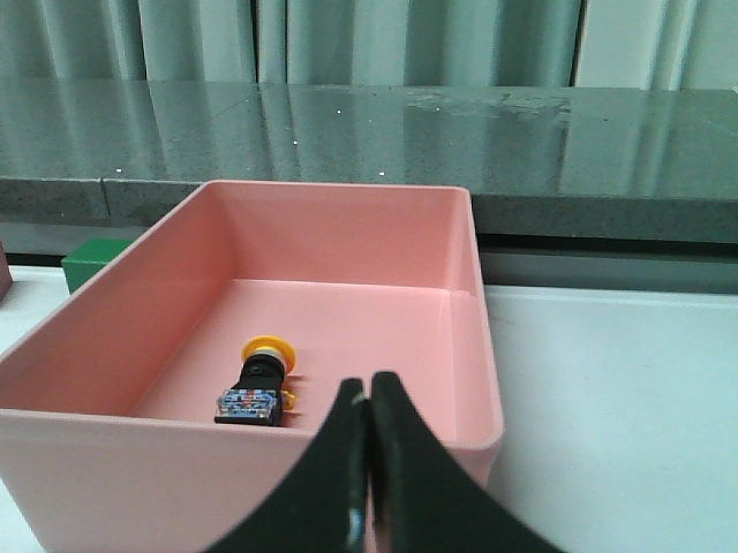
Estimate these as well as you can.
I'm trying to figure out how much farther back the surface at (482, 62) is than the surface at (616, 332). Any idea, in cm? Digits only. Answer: 58.6
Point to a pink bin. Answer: (347, 242)
